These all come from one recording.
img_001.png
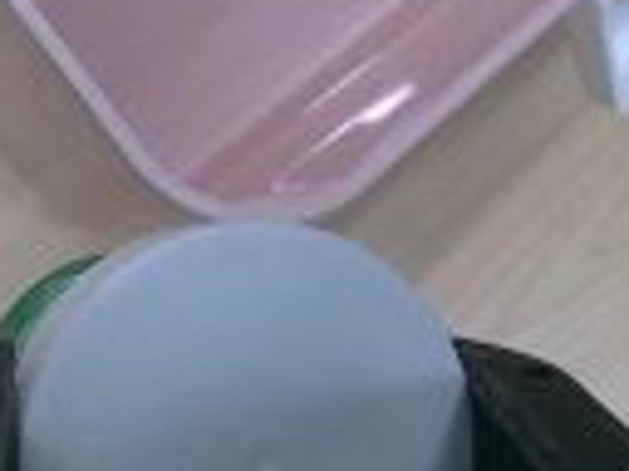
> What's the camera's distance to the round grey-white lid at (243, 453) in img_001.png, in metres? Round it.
~0.08 m
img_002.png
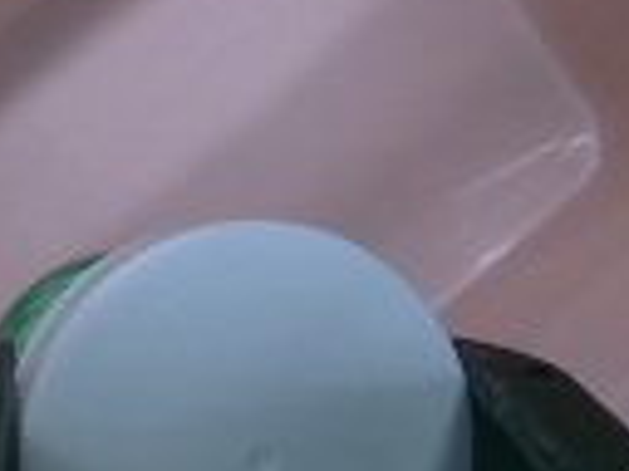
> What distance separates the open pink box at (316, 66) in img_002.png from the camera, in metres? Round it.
~0.32 m
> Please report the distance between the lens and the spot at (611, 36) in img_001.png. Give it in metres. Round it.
~0.21 m
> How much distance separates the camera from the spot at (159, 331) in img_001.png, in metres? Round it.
~0.09 m
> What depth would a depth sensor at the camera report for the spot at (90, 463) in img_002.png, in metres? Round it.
~0.08 m
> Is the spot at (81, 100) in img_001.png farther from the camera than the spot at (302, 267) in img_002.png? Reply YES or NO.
YES
